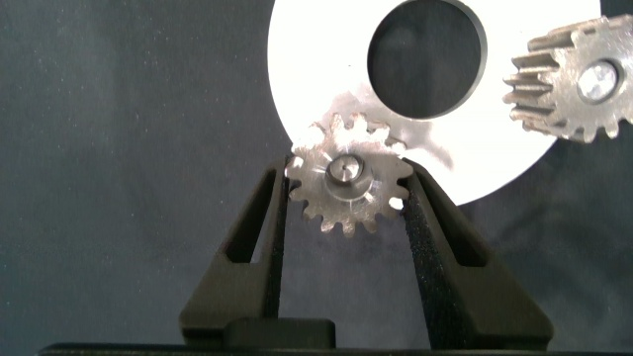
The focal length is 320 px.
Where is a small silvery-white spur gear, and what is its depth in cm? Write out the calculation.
Pixel: (348, 168)
Edge pixels: (312, 126), (379, 213)
Size in pixels = √((379 - 312)² + (213 - 126)²) = 110 px
Physical size ≈ 3.8 cm
Distance from the camera = focal length · physical size / size in pixels = 320 · 3.8 / 110 = 11.1 cm
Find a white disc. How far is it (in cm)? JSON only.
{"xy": [473, 147], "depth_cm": 14.9}
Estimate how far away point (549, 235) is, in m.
0.168
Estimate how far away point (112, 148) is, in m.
0.168
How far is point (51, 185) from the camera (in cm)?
17.6
